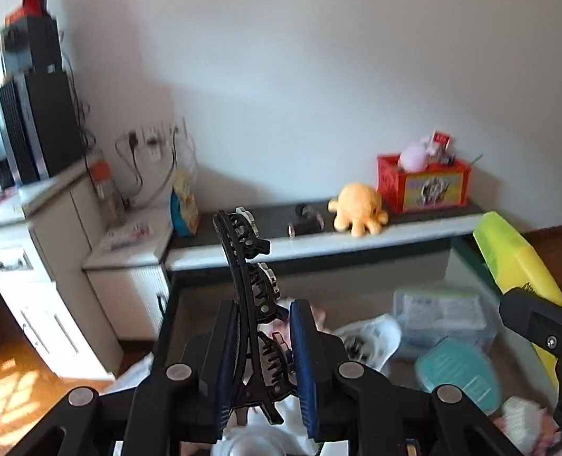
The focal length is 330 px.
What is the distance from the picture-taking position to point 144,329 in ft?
3.56

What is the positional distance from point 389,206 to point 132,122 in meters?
1.03

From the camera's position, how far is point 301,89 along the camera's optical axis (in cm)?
111.6

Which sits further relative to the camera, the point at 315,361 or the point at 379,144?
the point at 379,144

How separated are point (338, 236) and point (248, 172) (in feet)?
1.46

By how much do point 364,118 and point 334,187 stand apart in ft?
1.00

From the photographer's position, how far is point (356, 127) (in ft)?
3.92

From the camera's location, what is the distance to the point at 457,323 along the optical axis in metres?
0.22

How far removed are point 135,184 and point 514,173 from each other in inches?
69.81

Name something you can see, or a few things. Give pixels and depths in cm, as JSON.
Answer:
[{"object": "black hair clip", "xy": [250, 285], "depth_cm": 12.5}]

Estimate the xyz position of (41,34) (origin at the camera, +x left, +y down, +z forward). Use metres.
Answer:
(0.807, -0.671, 0.737)

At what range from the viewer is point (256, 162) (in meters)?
1.23

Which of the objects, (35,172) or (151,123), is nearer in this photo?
(35,172)

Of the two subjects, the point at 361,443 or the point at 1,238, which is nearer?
the point at 361,443

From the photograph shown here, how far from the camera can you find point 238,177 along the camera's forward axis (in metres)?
1.25

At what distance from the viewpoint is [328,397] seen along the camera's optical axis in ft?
0.24

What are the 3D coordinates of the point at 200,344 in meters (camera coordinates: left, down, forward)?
(0.025, 0.038, 0.098)

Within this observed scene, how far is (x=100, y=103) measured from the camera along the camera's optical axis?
1057 millimetres
